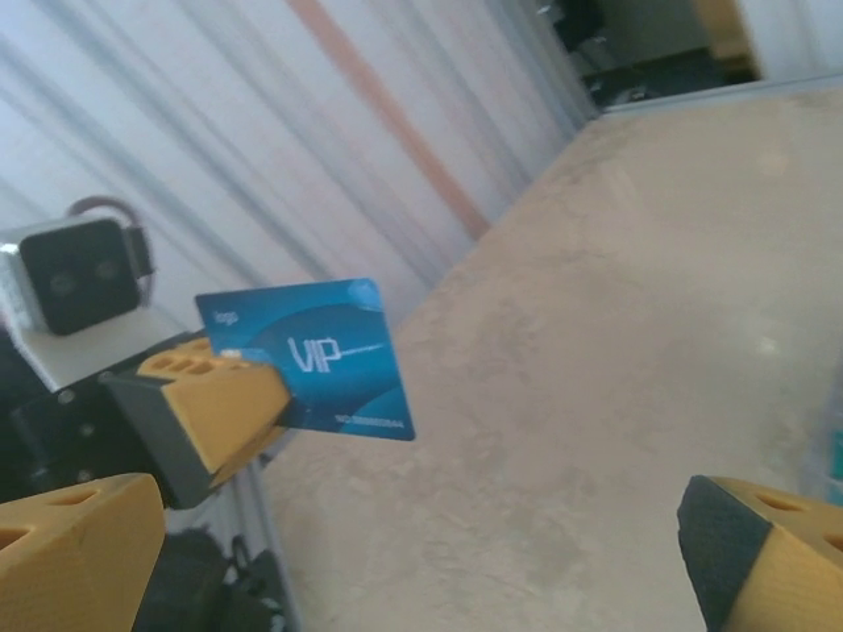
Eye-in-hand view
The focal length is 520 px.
<question>What depth would a depth sensor at the camera report for the blue card in cm? Roughly is fine. Answer in a sentence.</question>
<answer>The estimated depth of the blue card from the camera is 16 cm.</answer>
<question>Is the blue card sitting left or right of the fingertips? Answer in a sentence.</question>
<answer>Measured against the claw, the blue card lies left.</answer>
